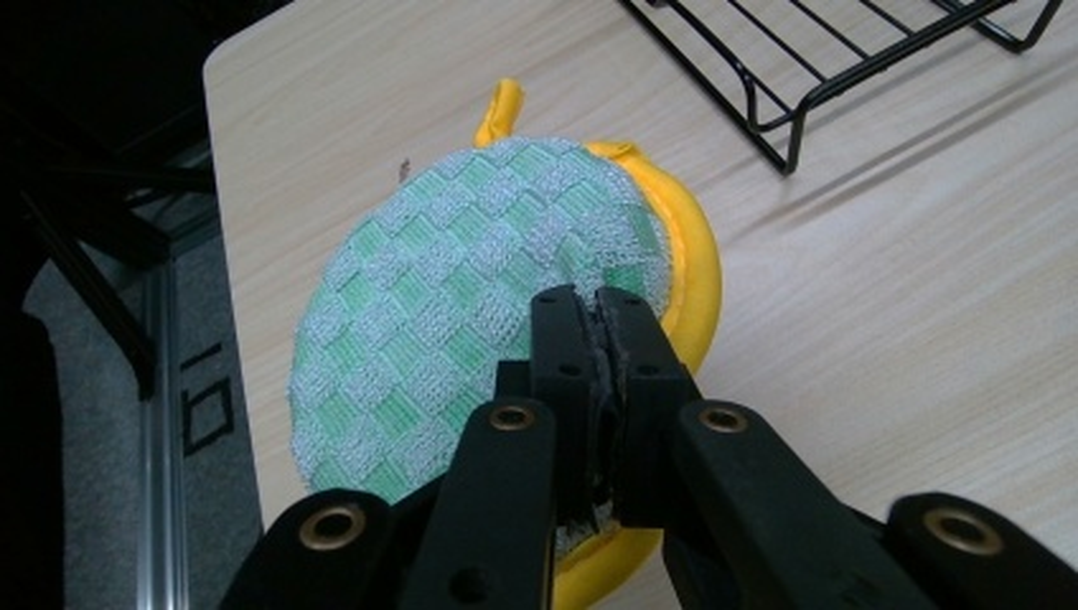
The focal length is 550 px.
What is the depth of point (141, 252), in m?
1.242
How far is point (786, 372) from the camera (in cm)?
19.7
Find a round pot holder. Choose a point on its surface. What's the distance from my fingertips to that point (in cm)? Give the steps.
Where the fingertips would meet: at (586, 341), depth ≈ 11.4 cm
Round pot holder: at (532, 214), depth ≈ 13.0 cm
Ahead = object depth - fingertip depth = 13.0 - 11.4 = 1.6 cm
Right of the fingertips ≈ -1.1 cm
Down from the fingertips ≈ -2.9 cm
Distance = √(ahead² + right² + down²) = √(1.6² + (-1.1)² + (-2.9)²) = 3.5 cm
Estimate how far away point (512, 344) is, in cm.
11.2
